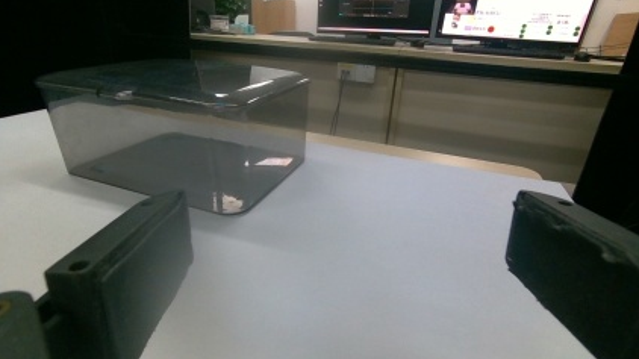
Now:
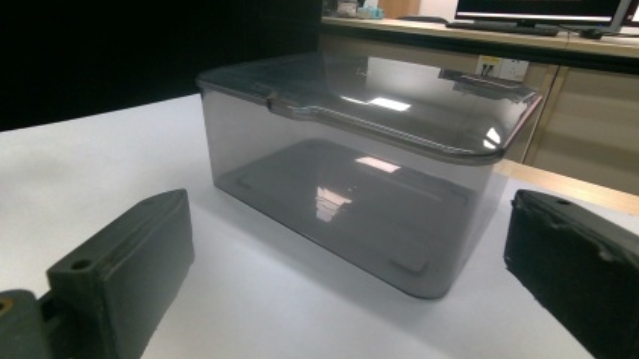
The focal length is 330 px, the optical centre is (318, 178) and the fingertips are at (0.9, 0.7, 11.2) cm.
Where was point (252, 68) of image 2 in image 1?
[89, 71]
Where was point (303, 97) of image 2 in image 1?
[124, 85]
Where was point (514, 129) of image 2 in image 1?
[266, 93]
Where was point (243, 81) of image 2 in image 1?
[77, 79]
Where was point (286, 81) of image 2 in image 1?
[116, 76]
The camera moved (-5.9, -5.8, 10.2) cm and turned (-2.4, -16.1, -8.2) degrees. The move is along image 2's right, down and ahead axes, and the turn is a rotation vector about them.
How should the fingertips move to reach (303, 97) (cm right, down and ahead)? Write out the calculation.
Same point in image 1: (124, 85)
Lens distortion: small
Without the rotation = (124, 85) rotated by (2.4, 16.1, 8.2) degrees = (246, 63)
Parallax in x = 246 - 303 = -57 px
Pixels from centre = 246 - 318 = -72 px
Depth = (focal length × move right - pixels from centre × move ahead) / parallax = (330 × (-5.9) - (-72) × 10.2) / (-57) = (-1947 - (-734.4)) / (-57) = -1212.6 / (-57) = 21.3 cm
Right of the camera = (x - centre x) × depth / focal length = (303 - 318) × 21.3 / 330 = -1.0 cm
Down from the camera = (y - centre y) × depth / focal length = (97 - 178) × 21.3 / 330 = -5.2 cm
From the fingertips = (right, down, depth) - fingertips = (-1.0, -5.2, 21.3) - (0.9, 0.7, 11.2) = (-1.9, -5.9, 10.1) cm
Would the fingertips close on that exact spot? no
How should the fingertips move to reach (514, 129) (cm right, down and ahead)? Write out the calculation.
Same point in image 1: (266, 93)
Lens distortion: small
Without the rotation = (266, 93) rotated by (2.4, 16.1, 8.2) degrees = (373, 78)
Parallax in x = 373 - 514 = -141 px
Pixels from centre = 373 - 318 = 55 px
Depth = (focal length × move right - pixels from centre × move ahead) / parallax = (330 × (-5.9) - 55 × 10.2) / (-141) = (-1947 - 561) / (-141) = -2508 / (-141) = 17.8 cm
Right of the camera = (x - centre x) × depth / focal length = (514 - 318) × 17.8 / 330 = 10.6 cm
Down from the camera = (y - centre y) × depth / focal length = (129 - 178) × 17.8 / 330 = -2.6 cm
From the fingertips = (right, down, depth) - fingertips = (10.6, -2.6, 17.8) - (0.9, 0.7, 11.2) = (9.7, -3.3, 6.6) cm
Would the fingertips close on that exact spot? no
